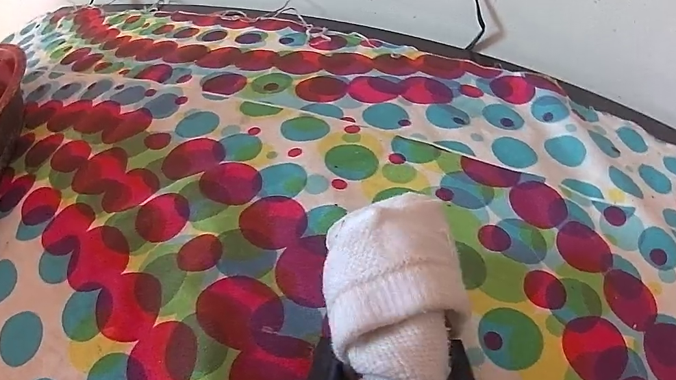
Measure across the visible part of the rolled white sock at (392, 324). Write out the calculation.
True span ≈ 3.7 cm
Opposite edges: (331, 339), (469, 306)
Span in the image = sqrt((469 - 331)^2 + (339 - 306)^2) = 142 px
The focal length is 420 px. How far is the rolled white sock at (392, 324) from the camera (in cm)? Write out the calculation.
Depth = focal length * true span / span in the image = 420 * 3.7 / 142 = 10.9 cm
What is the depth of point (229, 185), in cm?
17.4
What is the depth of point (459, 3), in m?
0.270
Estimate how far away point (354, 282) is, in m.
0.107
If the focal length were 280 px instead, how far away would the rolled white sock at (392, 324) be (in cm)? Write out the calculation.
Depth = focal length * true span / span in the image = 280 * 3.7 / 142 = 7.3 cm
